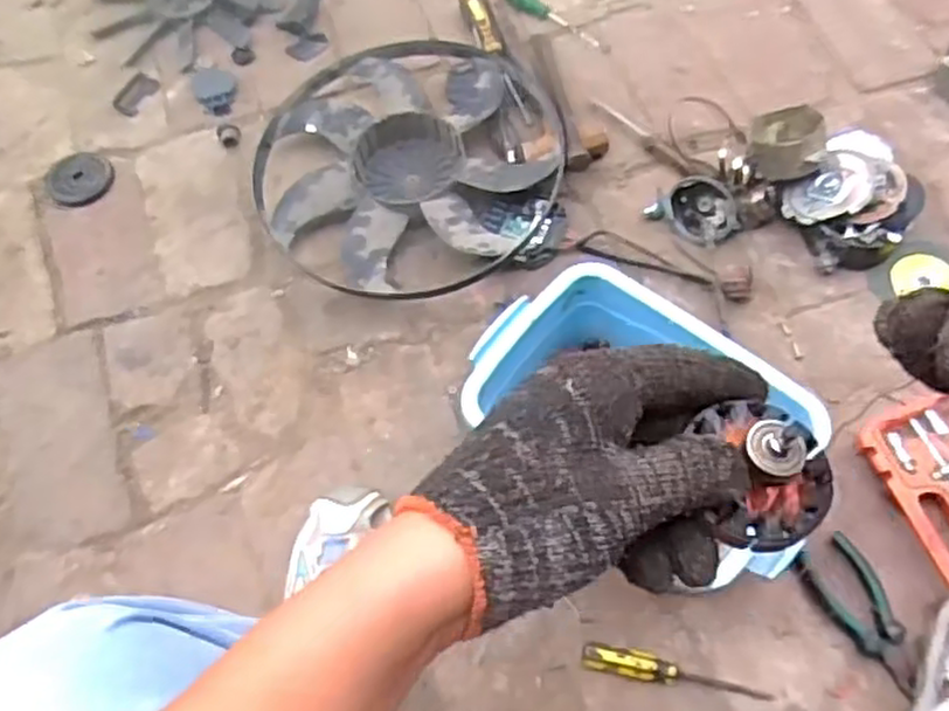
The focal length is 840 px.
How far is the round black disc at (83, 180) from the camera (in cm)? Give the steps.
Opposite edges: (43, 179), (114, 179)
Real span across the view ≈ 8.7 cm
Apparent span = 114 - 43 = 71 px
Distance = focal length * real span / apparent span = 840 * 8.7 / 71 = 102.9 cm
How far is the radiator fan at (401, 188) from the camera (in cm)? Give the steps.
Opposite edges: (252, 170), (564, 170)
Real span across the view ≈ 37.1 cm
Apparent span = 564 - 252 = 312 px
Distance = focal length * real span / apparent span = 840 * 37.1 / 312 = 99.9 cm
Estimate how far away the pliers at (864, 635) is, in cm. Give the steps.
Opposite edges: (801, 549), (910, 698)
Real span across the view ≈ 16.8 cm
Apparent span = sqrt((910 - 801)^2 + (698 - 549)^2) = 185 px
Distance = focal length * real span / apparent span = 840 * 16.8 / 185 = 76.3 cm
